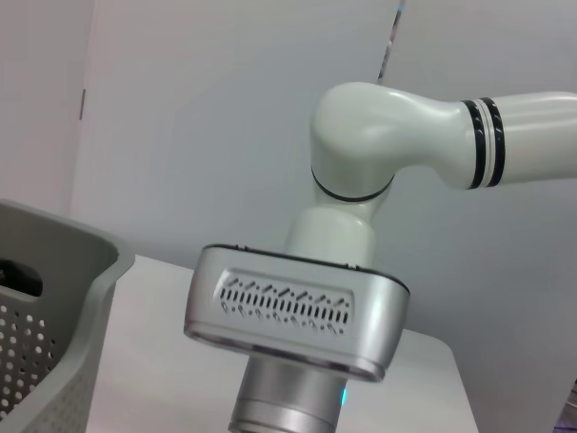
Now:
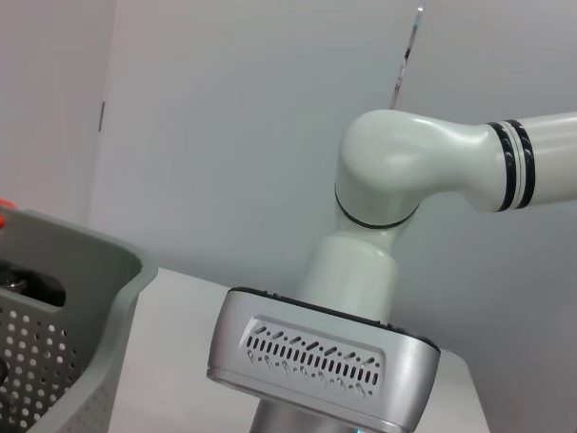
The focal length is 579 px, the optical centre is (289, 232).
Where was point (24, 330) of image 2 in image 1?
[1, 320]
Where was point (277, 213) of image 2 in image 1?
[262, 201]
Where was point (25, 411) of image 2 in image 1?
[4, 402]
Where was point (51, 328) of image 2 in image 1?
[29, 318]
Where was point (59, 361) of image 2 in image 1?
[38, 352]
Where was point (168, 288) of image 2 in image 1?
[152, 278]
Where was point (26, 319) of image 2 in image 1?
[3, 309]
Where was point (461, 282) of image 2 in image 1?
[445, 269]
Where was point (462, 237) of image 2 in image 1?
[446, 223]
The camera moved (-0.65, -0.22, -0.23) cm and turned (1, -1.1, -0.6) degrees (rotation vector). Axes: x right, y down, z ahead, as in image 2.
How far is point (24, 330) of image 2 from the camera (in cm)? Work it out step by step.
Same point in image 1: (1, 320)
Lens distortion: small
Corrected for the turn = (1, 320) rotated by (-1, 1.1, 0.6) degrees = (13, 327)
Disparity in x = 13 - 24 = -11 px
Pixels from centre = 13 - 289 = -276 px
Depth = (focal length * move right - pixels from centre * move ahead) / disparity = (579 * (-0.65) - (-276) * (-0.23)) / (-11) = (-376.35 - 63.48) / (-11) = -439.83 / (-11) = 40.0 cm
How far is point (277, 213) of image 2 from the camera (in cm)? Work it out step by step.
Same point in image 1: (262, 201)
Lens distortion: small
Corrected for the turn = (262, 201) rotated by (-1, 1.1, 0.6) degrees = (273, 211)
Disparity in x = 273 - 277 = -4 px, too small to triangulate
Depth ~ 84.5 cm
